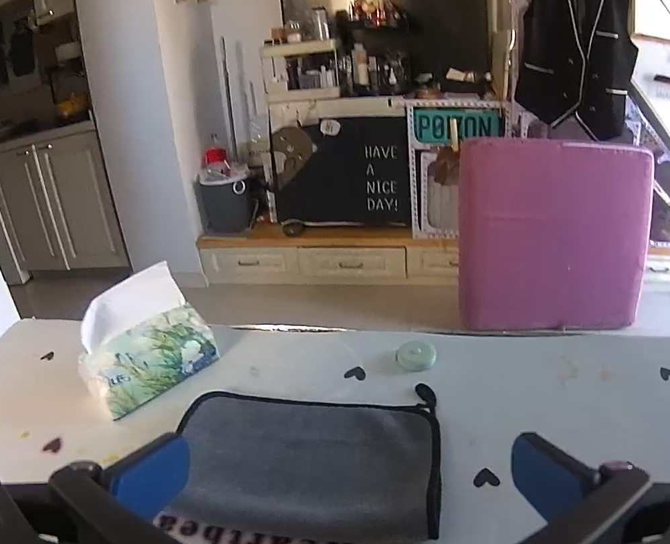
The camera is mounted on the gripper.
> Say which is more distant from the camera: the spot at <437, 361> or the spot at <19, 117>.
spot at <19, 117>
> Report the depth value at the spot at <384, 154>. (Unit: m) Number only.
2.02
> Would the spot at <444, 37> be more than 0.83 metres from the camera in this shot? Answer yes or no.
yes
